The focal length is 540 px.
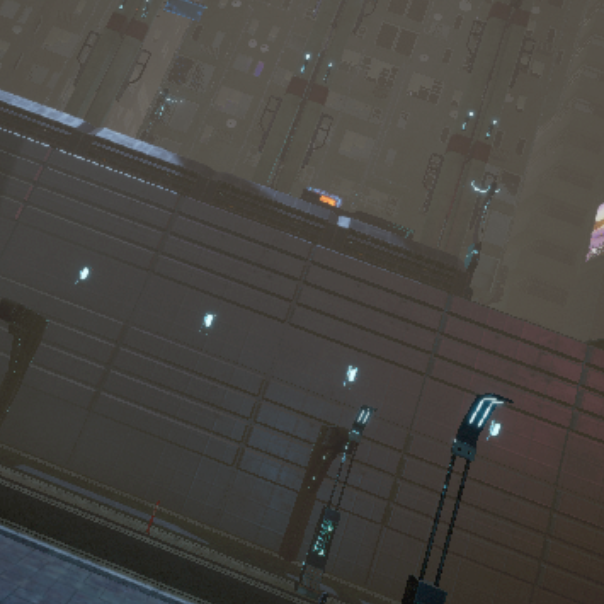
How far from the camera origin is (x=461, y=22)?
4043 cm

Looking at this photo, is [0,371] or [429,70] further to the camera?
[429,70]

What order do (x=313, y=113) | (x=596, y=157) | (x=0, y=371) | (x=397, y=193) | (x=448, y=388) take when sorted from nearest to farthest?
(x=0, y=371) → (x=448, y=388) → (x=313, y=113) → (x=397, y=193) → (x=596, y=157)

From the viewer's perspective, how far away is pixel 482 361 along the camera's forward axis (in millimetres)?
23189

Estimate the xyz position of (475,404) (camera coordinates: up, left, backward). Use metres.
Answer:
(-1.72, -2.88, -9.74)

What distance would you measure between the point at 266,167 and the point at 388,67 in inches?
634

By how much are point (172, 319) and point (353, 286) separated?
7566mm

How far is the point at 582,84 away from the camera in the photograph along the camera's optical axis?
4326 cm

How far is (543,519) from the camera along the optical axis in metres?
22.2

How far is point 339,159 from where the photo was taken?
36.6 meters

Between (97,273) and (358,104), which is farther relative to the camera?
(358,104)

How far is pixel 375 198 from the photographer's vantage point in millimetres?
37363

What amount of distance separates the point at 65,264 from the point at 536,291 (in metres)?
31.4

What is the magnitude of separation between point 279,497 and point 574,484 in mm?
11571

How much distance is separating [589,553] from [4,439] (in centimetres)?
2277

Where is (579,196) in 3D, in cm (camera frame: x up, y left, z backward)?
(754, -1929, -4114)

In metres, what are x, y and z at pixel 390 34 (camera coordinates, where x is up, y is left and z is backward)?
(19.06, -6.06, -39.42)

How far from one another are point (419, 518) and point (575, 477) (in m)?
6.56

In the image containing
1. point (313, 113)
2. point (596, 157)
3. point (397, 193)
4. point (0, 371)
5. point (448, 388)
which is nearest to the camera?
point (0, 371)

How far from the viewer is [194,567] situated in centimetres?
1414

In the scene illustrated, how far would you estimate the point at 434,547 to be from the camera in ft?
70.7

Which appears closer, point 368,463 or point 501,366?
point 368,463

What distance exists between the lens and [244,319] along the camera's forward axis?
22.2 meters
